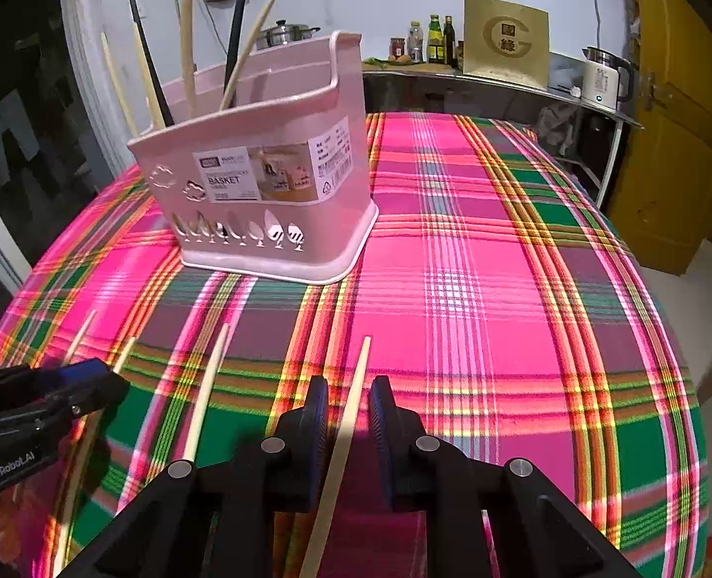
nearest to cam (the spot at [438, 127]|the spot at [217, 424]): The spot at [217, 424]
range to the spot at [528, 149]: 12.7 inches
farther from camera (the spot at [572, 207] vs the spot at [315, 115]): The spot at [572, 207]
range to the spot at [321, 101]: 4.6 inches
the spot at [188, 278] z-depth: 8.0 inches
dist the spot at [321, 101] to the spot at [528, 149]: 13.1 inches
